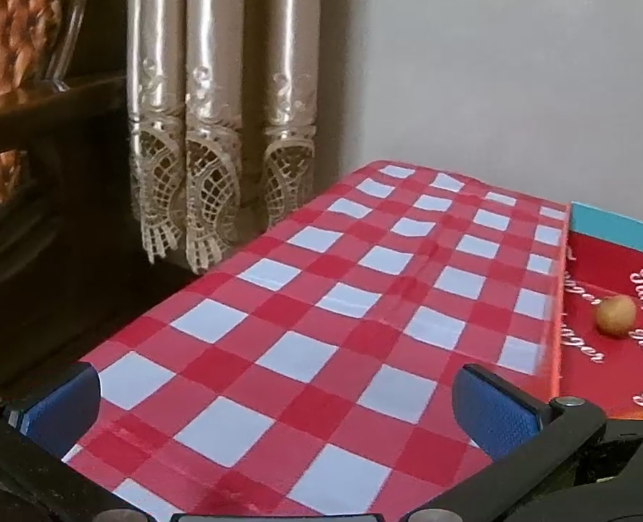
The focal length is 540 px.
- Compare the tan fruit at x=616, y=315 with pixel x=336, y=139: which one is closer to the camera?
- Pretty sure it's the tan fruit at x=616, y=315.
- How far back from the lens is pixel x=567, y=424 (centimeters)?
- Depth: 8.8 cm.
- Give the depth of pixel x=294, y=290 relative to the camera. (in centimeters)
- Pixel x=294, y=290 sits about 32.9 cm away.
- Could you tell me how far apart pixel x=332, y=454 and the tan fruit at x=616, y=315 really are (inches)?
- 7.7 in or so.
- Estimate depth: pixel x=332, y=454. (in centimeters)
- Around 21.7 cm.
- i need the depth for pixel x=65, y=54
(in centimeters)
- The depth is 57.4 cm.
